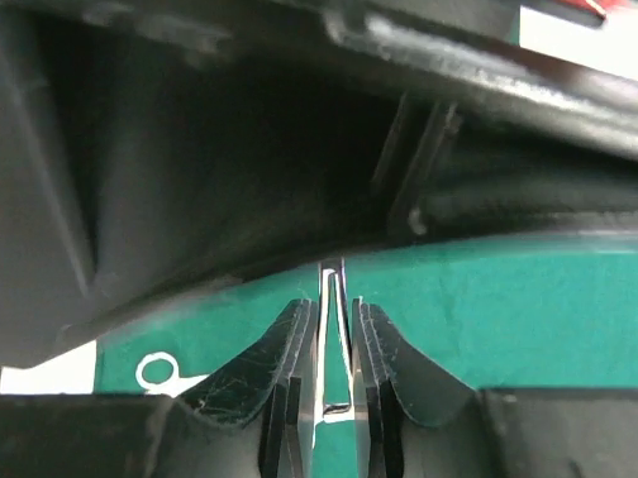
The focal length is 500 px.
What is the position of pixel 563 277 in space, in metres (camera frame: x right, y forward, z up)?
(0.248, 0.494, -0.039)

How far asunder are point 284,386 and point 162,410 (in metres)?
0.049

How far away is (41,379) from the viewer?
0.336 meters

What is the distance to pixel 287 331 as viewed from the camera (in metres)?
0.109

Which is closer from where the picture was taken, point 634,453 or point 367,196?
point 634,453

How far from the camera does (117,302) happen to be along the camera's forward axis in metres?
0.079

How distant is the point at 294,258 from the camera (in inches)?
2.55

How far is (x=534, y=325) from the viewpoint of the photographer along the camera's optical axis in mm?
485

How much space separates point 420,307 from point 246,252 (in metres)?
0.384

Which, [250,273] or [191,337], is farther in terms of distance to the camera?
[191,337]

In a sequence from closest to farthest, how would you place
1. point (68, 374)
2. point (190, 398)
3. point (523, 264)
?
point (190, 398), point (68, 374), point (523, 264)

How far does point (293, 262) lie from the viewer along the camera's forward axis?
0.065 meters

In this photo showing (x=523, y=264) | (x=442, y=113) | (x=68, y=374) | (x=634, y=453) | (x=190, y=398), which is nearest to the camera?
(x=634, y=453)

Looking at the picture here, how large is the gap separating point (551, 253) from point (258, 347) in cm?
45.5

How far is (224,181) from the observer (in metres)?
0.064

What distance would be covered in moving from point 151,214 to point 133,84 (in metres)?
0.018

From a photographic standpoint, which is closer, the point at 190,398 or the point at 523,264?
the point at 190,398

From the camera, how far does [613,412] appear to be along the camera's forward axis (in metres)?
0.032

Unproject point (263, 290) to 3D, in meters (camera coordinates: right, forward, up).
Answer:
(-0.042, 0.382, -0.039)

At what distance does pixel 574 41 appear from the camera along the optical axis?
469 millimetres

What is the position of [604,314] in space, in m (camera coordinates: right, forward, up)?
(0.306, 0.520, -0.081)

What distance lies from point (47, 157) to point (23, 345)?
0.134ft
